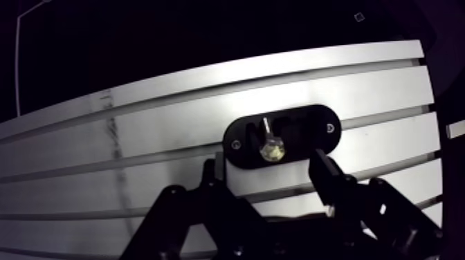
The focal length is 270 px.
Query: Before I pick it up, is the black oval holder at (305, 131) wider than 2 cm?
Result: yes
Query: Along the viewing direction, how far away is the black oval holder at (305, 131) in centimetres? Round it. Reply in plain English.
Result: The black oval holder at (305, 131) has a depth from the camera of 21 cm.
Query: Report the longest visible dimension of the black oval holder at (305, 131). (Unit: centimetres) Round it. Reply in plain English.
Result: Tip to tip, the black oval holder at (305, 131) measures about 10 cm.
